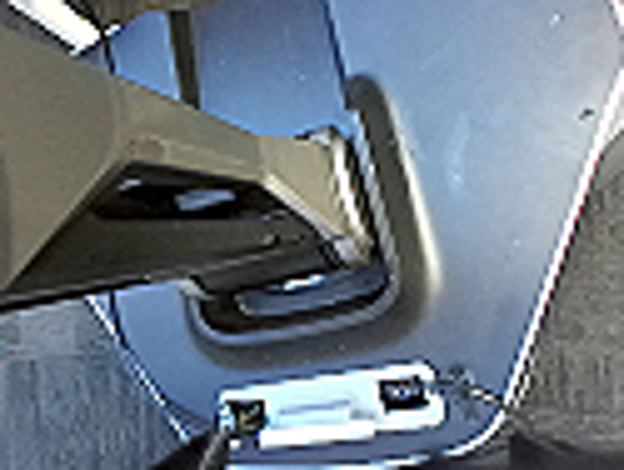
* **shallower of point (147,272) and point (162,42):** Point (147,272)
* **shallower of point (346,412) and point (596,267):** Point (346,412)
* **shallower of point (371,352) and point (147,122):** Point (147,122)
* **point (312,372) depth from viewpoint:** 0.428m
* **point-to-point distance point (346,412)–point (162,42):** 0.471m
